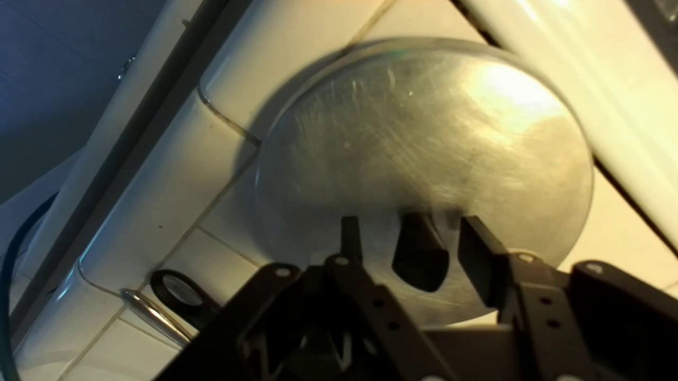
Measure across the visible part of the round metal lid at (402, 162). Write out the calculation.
Real size ≈ 14.2 cm
Edge pixels: (283, 109), (576, 239)
Size in the image = √((576 − 283)² + (239 − 109)²) = 321 px
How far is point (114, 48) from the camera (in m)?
1.081
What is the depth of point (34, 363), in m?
0.308
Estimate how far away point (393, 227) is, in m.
0.175
